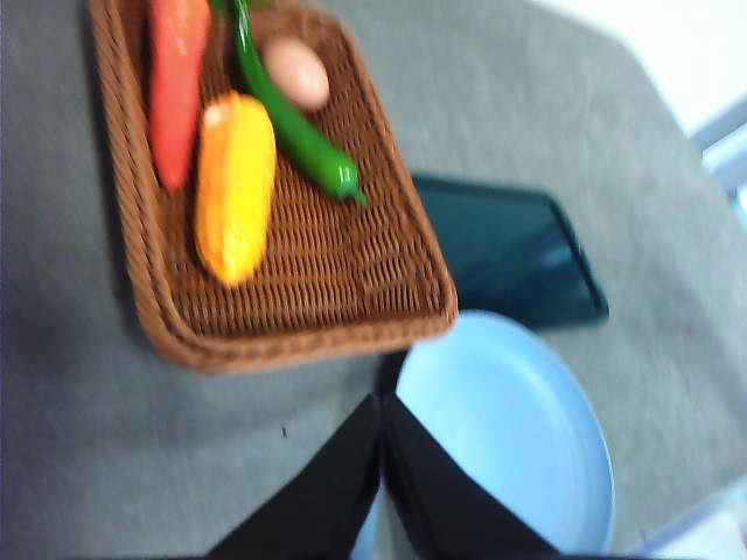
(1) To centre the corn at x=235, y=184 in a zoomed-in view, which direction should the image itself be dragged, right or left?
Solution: Right.
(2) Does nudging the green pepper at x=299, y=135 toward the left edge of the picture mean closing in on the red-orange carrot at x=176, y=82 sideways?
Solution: Yes.
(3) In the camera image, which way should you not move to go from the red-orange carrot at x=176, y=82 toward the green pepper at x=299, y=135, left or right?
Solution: Left.
